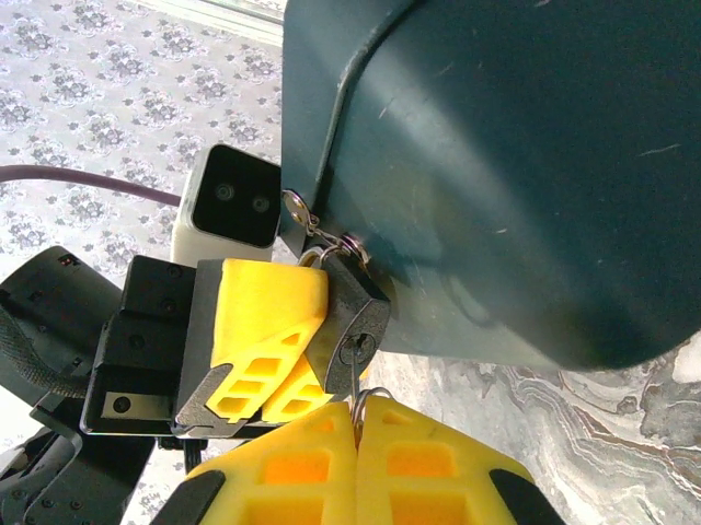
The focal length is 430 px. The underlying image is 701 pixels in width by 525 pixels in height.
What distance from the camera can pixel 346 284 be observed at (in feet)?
0.391

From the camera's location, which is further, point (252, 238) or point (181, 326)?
point (252, 238)

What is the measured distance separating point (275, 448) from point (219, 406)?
8.1 cm

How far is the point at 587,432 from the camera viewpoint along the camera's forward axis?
0.580ft

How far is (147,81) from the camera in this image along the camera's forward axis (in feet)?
2.181

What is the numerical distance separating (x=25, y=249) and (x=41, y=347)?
518 millimetres

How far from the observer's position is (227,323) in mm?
127

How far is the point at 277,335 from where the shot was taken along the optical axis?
0.399 ft

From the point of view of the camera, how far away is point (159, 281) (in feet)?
0.568

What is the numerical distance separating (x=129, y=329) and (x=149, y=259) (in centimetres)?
2.9

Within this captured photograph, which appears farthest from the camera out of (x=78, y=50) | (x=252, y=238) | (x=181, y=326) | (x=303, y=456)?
(x=78, y=50)

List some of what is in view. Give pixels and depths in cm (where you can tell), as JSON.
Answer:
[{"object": "dark teal box", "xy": [493, 153]}, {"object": "dark grey padlock", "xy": [353, 315], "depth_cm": 11.3}, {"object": "thin key", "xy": [355, 383]}]

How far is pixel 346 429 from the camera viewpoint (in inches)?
3.05

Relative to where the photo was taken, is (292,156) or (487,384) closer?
(292,156)

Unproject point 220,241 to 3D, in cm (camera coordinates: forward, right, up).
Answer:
(20.1, -6.2, 1.0)

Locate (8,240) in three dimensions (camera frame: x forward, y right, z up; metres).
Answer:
(0.605, -0.491, 0.033)

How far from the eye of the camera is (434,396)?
1.059 ft

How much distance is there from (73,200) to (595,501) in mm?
710
